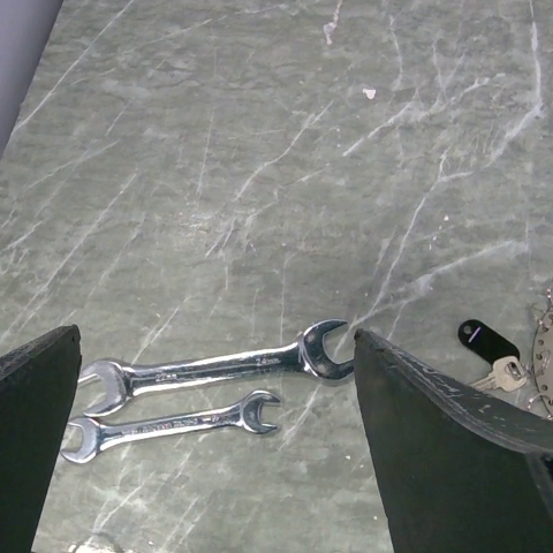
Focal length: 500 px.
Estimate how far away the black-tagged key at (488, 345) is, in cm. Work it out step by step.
Actual size ≈ 5.3 cm
Endpoints: (481, 321), (503, 389)
Apparent size = √((503 − 481)² + (389 − 321)²) = 71 px
Depth = focal length × actual size ÷ apparent size = 500 × 5.3 ÷ 71 = 37.3 cm
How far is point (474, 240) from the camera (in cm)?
40.6
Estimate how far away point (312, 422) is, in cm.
37.6
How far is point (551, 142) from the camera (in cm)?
42.6
